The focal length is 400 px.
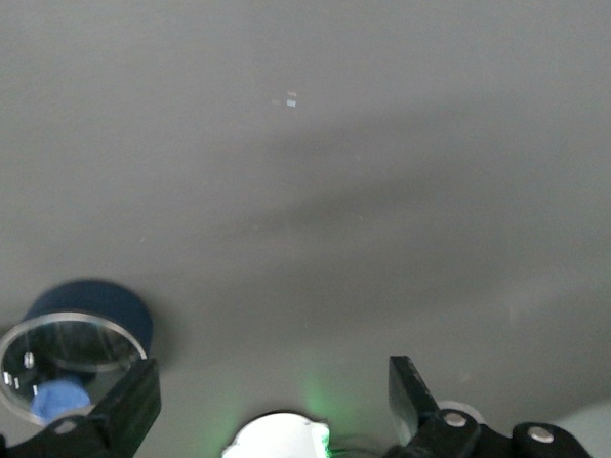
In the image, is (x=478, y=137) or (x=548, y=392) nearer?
(x=478, y=137)

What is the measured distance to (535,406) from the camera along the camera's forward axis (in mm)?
822

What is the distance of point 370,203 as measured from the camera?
1.805ft

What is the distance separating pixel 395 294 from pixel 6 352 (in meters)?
0.515

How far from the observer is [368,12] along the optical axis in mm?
449

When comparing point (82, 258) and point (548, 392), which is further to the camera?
point (548, 392)

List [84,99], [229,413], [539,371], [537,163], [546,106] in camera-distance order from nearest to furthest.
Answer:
[84,99] → [546,106] → [537,163] → [229,413] → [539,371]

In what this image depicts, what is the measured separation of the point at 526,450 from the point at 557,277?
2.305 ft

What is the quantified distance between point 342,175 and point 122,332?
1.102 ft

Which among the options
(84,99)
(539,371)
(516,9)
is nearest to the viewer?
(84,99)

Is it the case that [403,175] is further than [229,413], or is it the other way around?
[229,413]

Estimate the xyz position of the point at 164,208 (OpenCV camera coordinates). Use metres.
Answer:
(-0.176, -0.026, 0.494)

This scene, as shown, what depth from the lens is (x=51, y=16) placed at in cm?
39.1

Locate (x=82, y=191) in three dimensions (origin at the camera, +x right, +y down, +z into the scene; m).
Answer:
(-0.264, -0.045, 0.465)

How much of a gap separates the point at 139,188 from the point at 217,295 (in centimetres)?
18.3

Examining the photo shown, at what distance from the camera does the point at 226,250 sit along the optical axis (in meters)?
0.534

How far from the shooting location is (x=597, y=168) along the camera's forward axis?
605mm

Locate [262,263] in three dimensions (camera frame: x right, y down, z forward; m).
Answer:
(-0.060, 0.049, 0.554)

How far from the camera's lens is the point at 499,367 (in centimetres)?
74.8

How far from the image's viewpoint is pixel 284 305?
0.591 m

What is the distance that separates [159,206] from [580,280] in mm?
706

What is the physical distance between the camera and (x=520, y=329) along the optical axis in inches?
28.21

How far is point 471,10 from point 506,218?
0.301 meters
